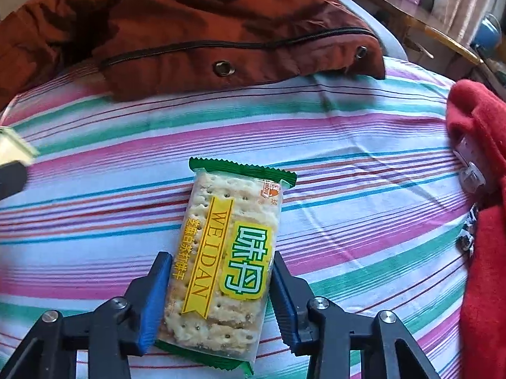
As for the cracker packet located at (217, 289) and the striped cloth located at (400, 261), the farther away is the striped cloth.
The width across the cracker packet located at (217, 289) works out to 4 cm.
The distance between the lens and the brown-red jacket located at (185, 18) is 16 cm.
